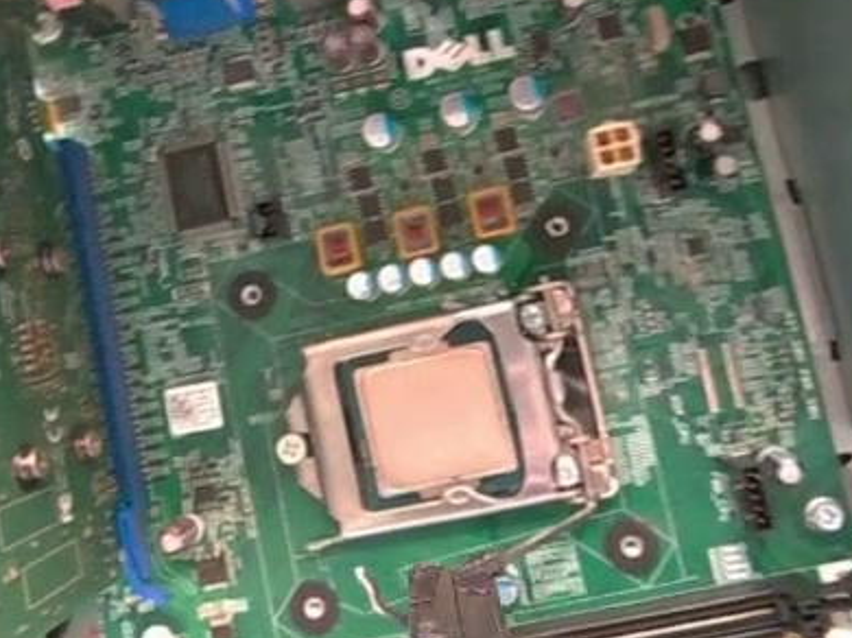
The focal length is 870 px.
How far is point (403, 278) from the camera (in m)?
0.202
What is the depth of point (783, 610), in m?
0.187
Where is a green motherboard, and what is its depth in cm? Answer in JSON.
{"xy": [451, 285], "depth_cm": 20.6}
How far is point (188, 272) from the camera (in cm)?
21.4
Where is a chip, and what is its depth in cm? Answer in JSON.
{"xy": [199, 180], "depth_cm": 21.4}
